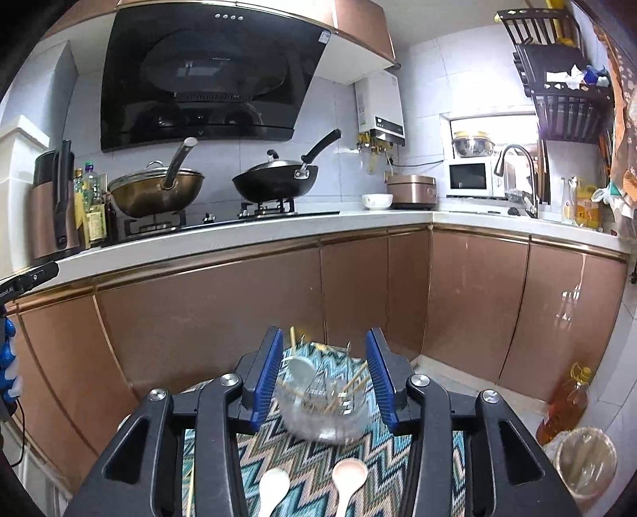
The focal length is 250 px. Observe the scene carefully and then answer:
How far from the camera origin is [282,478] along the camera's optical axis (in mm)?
255

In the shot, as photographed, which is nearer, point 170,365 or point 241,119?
point 170,365

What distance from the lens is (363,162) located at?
1.433 m

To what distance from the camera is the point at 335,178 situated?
1334 mm

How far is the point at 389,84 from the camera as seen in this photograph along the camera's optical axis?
4.215ft

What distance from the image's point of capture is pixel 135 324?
1.256ft

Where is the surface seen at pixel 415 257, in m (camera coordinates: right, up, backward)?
(0.369, 0.055, -0.945)

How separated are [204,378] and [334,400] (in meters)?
0.355

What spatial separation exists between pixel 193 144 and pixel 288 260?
0.349 meters

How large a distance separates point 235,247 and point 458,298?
91.0cm

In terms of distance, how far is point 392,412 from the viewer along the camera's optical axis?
71 mm

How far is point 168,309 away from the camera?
1.431 ft

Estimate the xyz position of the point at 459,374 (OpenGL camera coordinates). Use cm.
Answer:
(64.9, -49.6, -97.7)

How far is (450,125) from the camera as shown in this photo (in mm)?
1303

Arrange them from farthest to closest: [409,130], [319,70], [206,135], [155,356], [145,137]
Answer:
1. [409,130]
2. [319,70]
3. [206,135]
4. [145,137]
5. [155,356]

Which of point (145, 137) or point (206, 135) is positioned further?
point (206, 135)

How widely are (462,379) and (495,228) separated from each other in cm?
71.2

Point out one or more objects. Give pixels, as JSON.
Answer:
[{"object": "clear holder", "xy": [323, 410]}]
